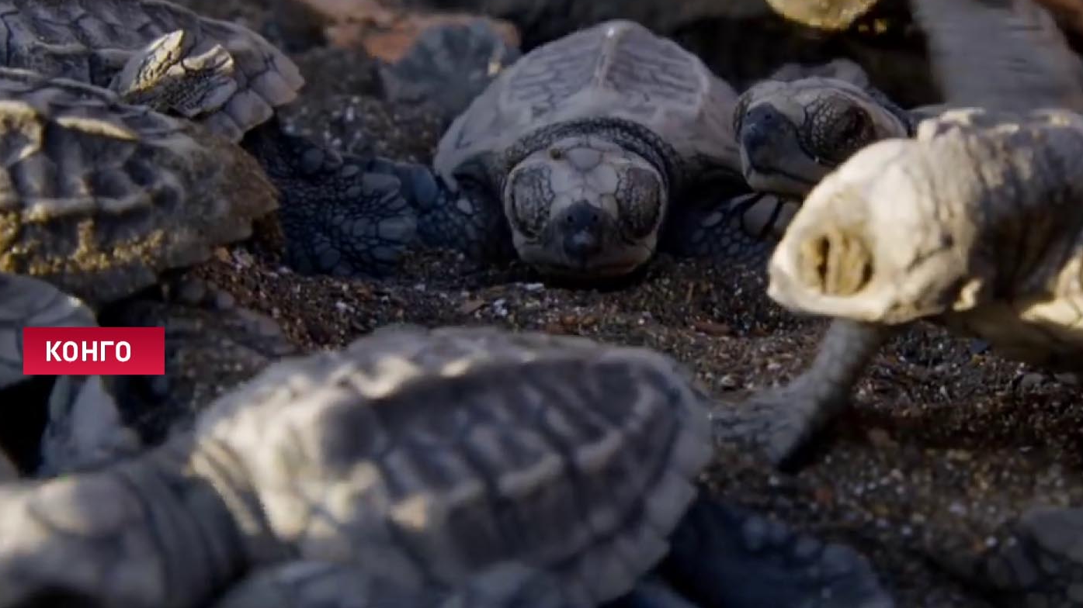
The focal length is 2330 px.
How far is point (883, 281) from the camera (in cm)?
18.8
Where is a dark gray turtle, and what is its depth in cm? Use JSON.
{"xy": [999, 252], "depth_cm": 19.0}
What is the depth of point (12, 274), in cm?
21.0
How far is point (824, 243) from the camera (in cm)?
19.0
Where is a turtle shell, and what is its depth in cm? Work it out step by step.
Position in the image: (470, 458)
Edges: (194, 440), (696, 471)
Span in the image = sqrt((696 - 194)**2 + (471 - 440)**2) = 503 px
True span ~ 4.0 cm
Depth = focal length * true span / span in the image = 2330 * 4.0 / 503 = 18.5 cm
